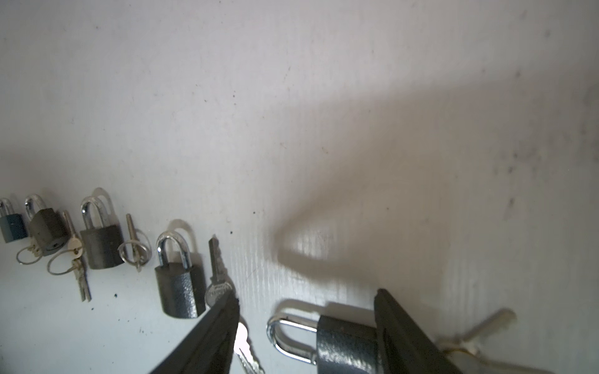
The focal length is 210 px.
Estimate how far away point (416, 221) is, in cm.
8.8
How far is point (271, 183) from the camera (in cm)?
10.8
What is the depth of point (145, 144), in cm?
13.5
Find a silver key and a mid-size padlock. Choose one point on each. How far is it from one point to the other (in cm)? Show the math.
Silver key: pixel (215, 290), depth: about 13.0 cm
Mid-size padlock: pixel (103, 239), depth: about 15.1 cm
Gap in the image plane: about 9.4 cm
Depth gap = 15.1 - 13.0 = 2.1 cm
Straight-line distance = sqrt(gap in the image plane^2 + depth gap^2) = sqrt(9.4^2 + 2.1^2) = 9.6 cm
